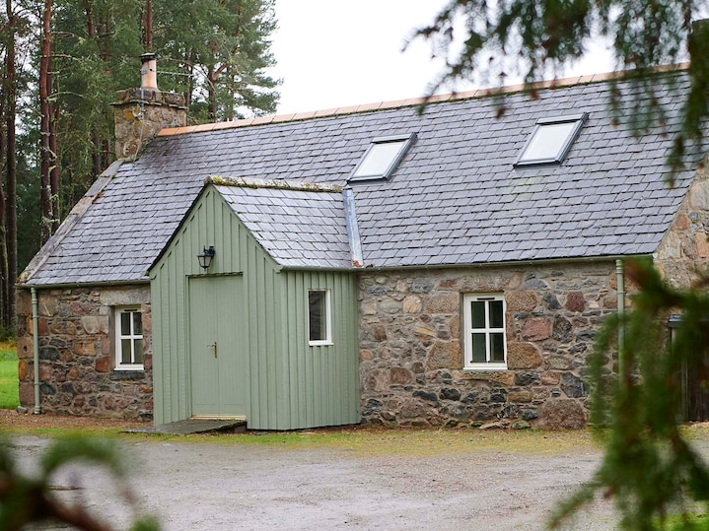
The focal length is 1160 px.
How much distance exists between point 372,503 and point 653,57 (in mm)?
6983

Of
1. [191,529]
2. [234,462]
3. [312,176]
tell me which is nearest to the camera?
[191,529]

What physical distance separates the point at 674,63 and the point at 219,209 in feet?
44.2

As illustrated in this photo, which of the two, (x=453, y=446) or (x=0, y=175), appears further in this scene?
(x=0, y=175)

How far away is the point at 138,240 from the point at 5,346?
18706mm

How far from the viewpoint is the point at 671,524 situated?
209 inches

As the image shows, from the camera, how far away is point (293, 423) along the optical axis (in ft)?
53.2

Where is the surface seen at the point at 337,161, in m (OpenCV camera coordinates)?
(-0.27, -1.72, 19.28)

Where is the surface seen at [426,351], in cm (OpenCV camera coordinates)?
(102, 121, 1636)

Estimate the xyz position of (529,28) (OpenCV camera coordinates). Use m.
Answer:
(0.53, -0.73, 3.54)

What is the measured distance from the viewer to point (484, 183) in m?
17.2

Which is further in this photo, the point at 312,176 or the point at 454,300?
the point at 312,176

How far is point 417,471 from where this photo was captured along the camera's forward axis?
11.8 metres

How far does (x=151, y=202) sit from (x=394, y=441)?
24.6 feet

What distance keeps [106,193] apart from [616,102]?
728 inches

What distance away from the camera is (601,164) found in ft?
53.7

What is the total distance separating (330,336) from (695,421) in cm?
524

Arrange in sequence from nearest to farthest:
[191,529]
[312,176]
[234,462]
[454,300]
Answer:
1. [191,529]
2. [234,462]
3. [454,300]
4. [312,176]

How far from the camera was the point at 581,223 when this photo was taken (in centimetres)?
1552

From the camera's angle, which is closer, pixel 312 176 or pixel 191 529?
pixel 191 529

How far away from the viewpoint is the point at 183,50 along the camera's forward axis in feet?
135

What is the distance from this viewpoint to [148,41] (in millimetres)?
37094

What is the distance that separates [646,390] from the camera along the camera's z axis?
2151mm
